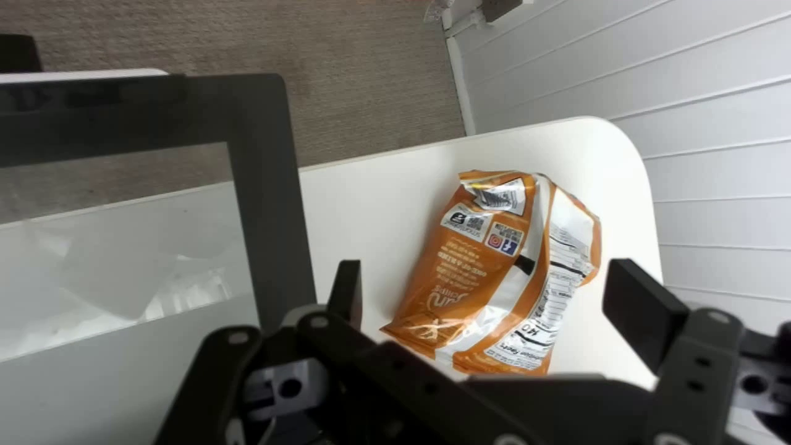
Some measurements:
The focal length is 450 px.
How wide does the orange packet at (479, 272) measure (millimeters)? 96mm
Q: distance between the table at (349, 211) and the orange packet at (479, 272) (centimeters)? 8.9cm
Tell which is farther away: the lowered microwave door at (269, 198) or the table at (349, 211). The table
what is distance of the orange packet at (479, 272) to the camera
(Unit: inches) 11.1in
